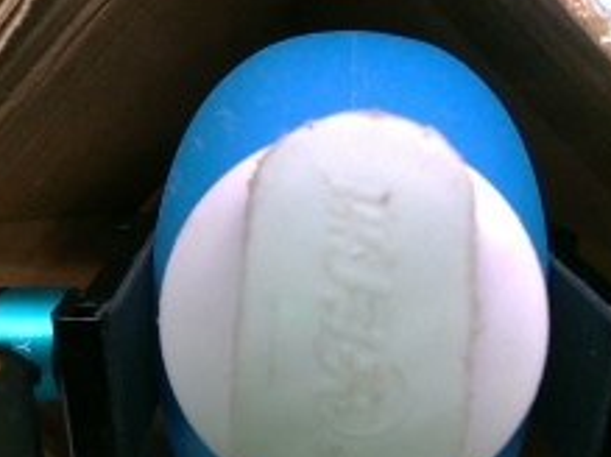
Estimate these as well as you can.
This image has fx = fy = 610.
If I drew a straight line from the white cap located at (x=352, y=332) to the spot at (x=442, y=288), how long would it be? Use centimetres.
1.1 centimetres.

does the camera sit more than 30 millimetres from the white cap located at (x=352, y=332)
Yes.

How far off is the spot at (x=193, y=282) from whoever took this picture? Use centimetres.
7.0 centimetres.

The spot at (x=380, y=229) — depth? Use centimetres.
6.4 centimetres.

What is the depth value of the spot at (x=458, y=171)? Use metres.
0.065 metres.

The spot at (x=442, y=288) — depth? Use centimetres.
6.5 centimetres.

